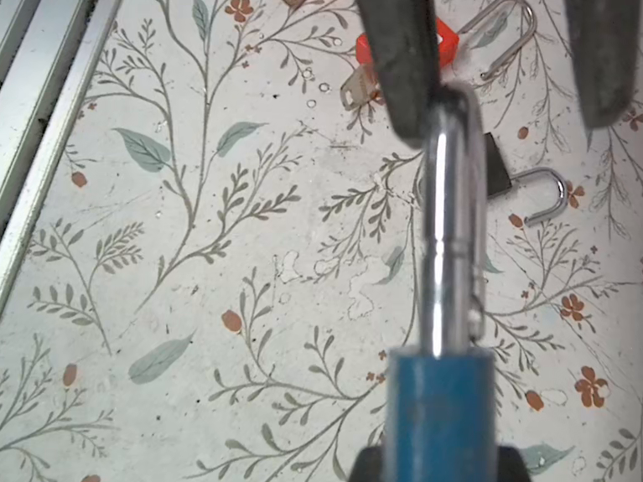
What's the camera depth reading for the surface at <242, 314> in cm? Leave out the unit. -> 28.9
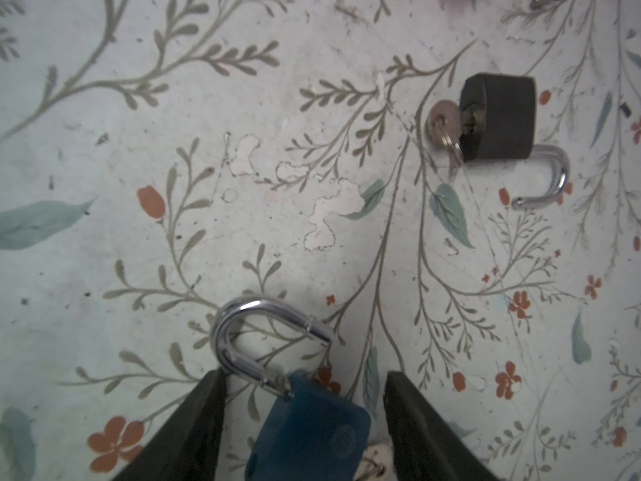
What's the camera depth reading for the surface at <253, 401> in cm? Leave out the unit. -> 10.3
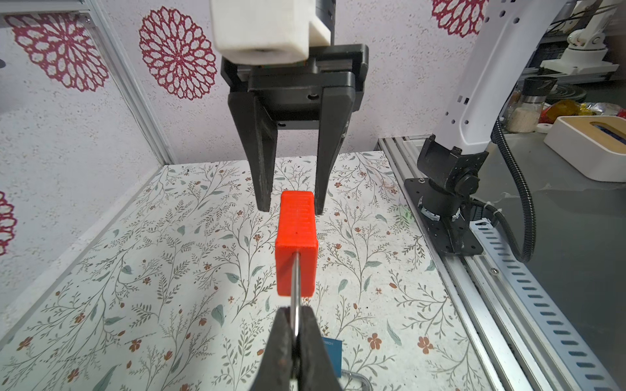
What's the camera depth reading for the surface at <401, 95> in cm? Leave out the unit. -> 62.1
